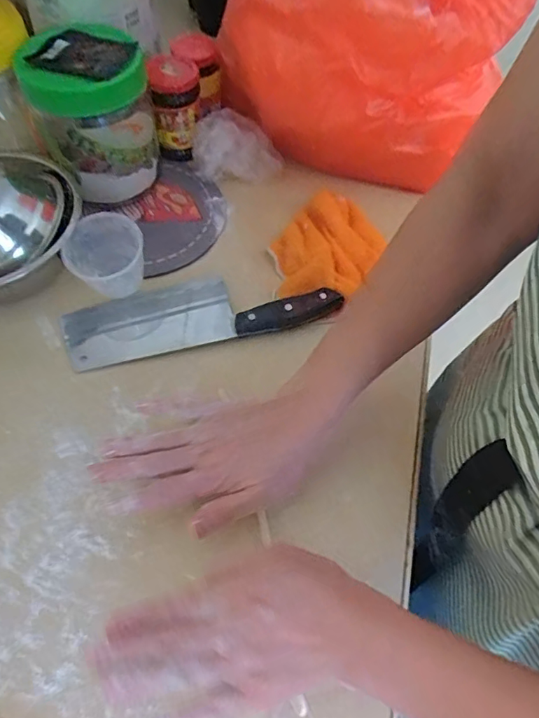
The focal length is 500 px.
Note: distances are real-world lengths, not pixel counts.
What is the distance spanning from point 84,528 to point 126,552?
0.132 feet

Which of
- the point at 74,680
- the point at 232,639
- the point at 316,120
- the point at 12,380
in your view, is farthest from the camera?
the point at 316,120

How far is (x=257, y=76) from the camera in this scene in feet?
1.787

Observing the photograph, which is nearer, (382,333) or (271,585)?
(271,585)

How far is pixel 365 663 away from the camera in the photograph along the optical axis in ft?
0.934

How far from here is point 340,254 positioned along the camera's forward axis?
538 mm

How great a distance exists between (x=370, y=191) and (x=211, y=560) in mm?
445

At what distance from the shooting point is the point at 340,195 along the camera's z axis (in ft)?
1.937

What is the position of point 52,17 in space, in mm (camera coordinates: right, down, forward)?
(-230, -360, 527)

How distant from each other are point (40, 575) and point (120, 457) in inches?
4.22

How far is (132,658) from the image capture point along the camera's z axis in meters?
0.287

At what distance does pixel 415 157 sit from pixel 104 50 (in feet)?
1.142

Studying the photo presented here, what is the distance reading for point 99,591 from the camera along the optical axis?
1.228 feet

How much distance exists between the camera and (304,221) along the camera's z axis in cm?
56.6

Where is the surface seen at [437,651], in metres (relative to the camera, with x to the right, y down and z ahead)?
(0.095, 0.165, 0.283)

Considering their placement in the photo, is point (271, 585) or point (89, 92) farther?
point (89, 92)

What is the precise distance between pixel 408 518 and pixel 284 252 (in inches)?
11.80

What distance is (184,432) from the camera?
401mm

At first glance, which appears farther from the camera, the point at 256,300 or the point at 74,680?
the point at 256,300

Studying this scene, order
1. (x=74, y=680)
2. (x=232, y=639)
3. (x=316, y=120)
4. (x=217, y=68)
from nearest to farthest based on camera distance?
(x=232, y=639)
(x=74, y=680)
(x=316, y=120)
(x=217, y=68)

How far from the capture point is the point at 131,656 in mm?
288

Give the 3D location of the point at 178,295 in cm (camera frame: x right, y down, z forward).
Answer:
(-9.3, -6.5, 51.4)

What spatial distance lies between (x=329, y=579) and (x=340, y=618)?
2.3cm
